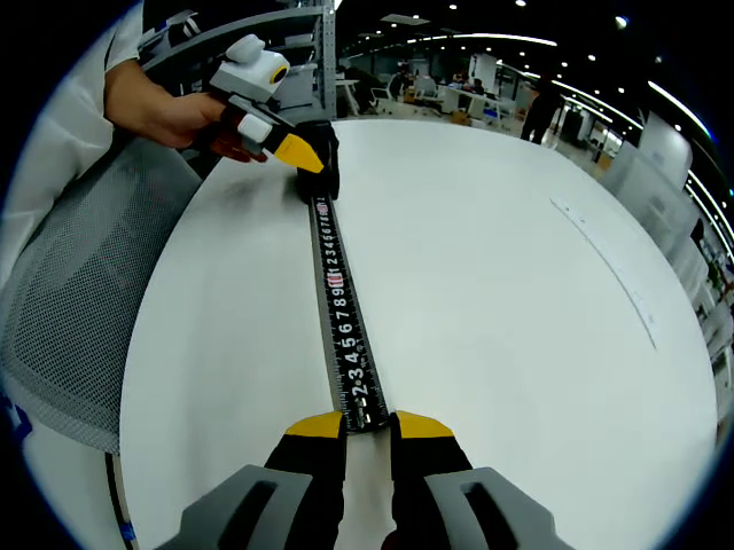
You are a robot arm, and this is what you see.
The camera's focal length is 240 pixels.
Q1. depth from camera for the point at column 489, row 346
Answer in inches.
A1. 5.9

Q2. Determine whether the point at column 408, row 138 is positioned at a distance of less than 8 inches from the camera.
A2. No.

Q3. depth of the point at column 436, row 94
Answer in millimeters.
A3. 3424

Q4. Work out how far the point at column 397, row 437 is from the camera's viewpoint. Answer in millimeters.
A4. 85

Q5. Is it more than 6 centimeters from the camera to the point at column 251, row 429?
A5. Yes.

